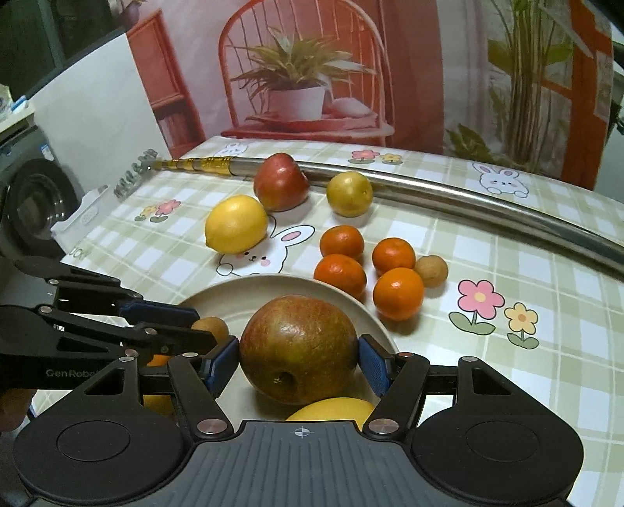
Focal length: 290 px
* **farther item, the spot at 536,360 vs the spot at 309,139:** the spot at 309,139
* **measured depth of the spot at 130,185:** 57 cm
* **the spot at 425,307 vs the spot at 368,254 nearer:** the spot at 425,307
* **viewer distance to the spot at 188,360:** 9 cm
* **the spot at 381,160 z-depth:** 39 cm
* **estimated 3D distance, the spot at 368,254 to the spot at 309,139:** 52 cm
